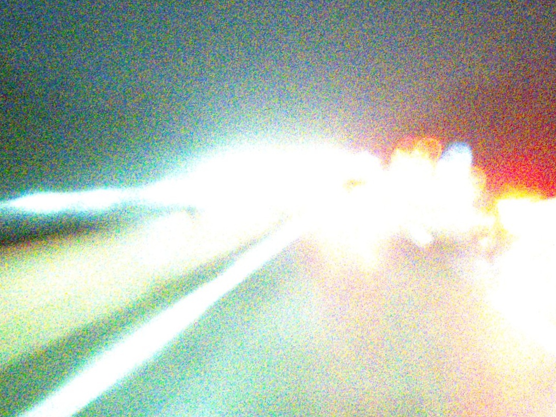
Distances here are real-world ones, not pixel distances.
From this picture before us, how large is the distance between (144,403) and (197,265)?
9.66 metres

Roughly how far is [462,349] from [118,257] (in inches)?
207

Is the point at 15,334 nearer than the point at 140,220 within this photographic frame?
Yes

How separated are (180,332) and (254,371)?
2.59 m

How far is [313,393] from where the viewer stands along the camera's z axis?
21.7ft

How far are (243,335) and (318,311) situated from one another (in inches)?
74.0

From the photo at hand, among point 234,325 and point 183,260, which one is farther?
point 183,260

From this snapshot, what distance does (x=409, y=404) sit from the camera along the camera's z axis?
635cm

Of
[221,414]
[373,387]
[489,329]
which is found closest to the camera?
[221,414]

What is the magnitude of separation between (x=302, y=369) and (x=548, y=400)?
2.17 m

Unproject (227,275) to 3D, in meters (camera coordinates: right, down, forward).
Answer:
(-0.82, 1.06, 14.91)

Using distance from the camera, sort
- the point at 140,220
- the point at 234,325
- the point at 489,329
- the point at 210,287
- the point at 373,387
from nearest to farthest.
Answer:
the point at 373,387, the point at 489,329, the point at 234,325, the point at 210,287, the point at 140,220

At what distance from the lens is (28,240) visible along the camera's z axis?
33.5ft

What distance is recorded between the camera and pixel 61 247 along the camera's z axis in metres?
9.65

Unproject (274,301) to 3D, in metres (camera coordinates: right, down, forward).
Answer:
(-0.03, 1.12, 11.31)

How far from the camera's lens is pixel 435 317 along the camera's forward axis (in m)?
10.1

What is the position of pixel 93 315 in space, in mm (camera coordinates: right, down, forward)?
(-1992, 1104, 9973)

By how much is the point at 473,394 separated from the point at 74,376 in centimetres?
311

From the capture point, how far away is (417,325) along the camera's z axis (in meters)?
9.63

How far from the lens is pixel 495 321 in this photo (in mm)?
10013

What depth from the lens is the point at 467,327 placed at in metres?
9.46

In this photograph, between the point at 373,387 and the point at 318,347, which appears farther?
the point at 318,347

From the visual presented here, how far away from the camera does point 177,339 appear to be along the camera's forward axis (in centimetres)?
929
